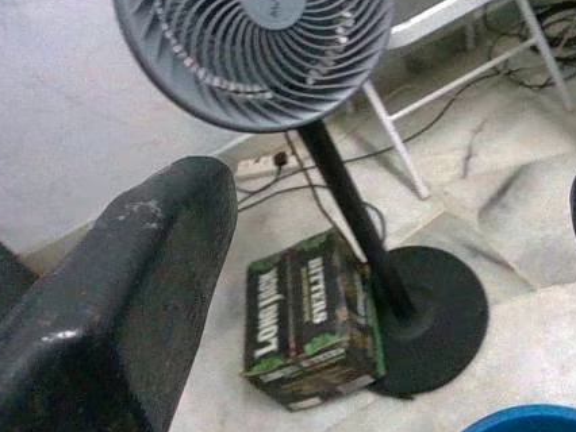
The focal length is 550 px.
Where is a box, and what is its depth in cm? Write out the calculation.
Pixel: (311, 335)
Opposite edges: (293, 248), (320, 402)
Apparent span = sqrt((320 - 293)^2 + (402 - 248)^2) = 156 px
Real span: about 25.5 cm
Depth = focal length * real span / apparent span = 550 * 25.5 / 156 = 89.9 cm
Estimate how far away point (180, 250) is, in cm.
7.5
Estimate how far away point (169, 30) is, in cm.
47.4
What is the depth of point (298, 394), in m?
0.88
